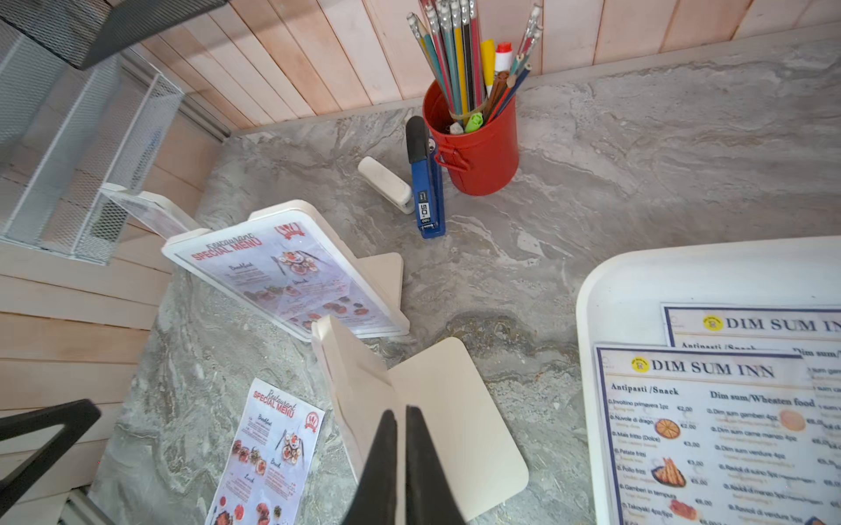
1. Where does the red pencil cup at 480,155 sit laterally compared with the fingertips?
A: right by 8.1 centimeters B: left by 8.1 centimeters
A
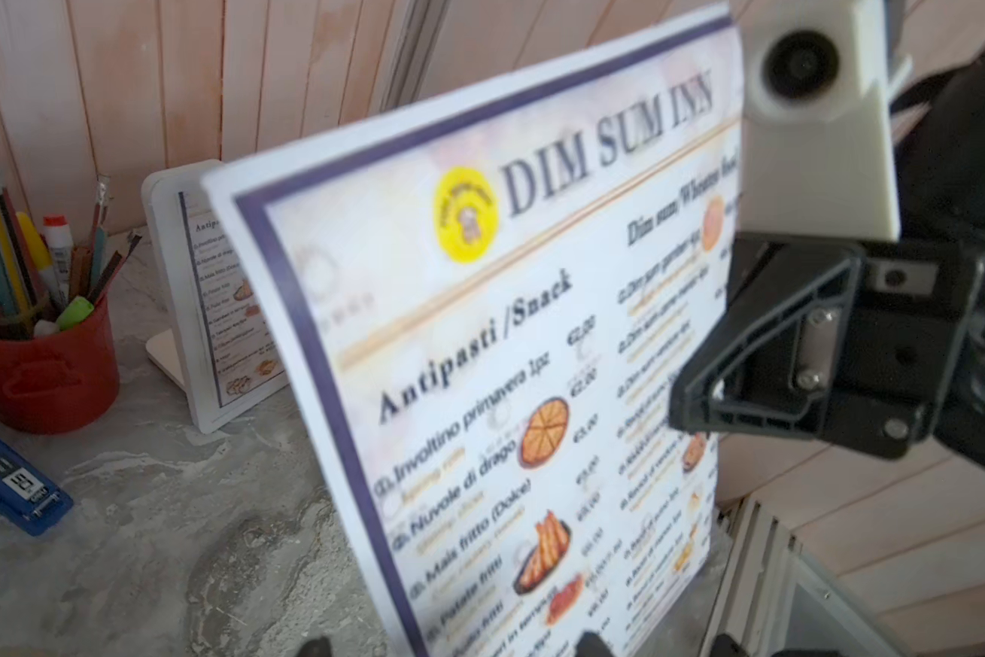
2. Where does the white menu holder at 216,353 sit laterally compared with the fingertips?
A: left by 18.8 centimeters B: right by 18.8 centimeters
A
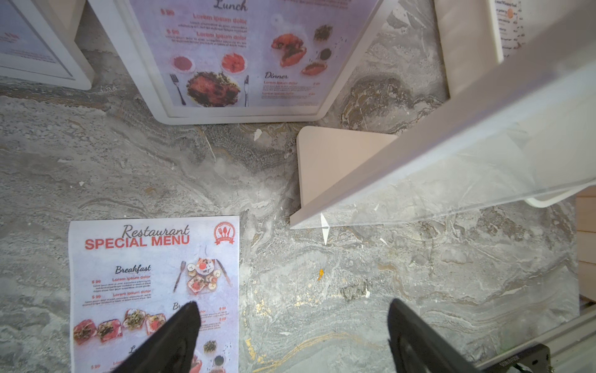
3. Where does the red-titled Special Menu sheet at 146,266 sit laterally compared with the fingertips?
A: left by 13.4 centimeters B: right by 13.4 centimeters
A
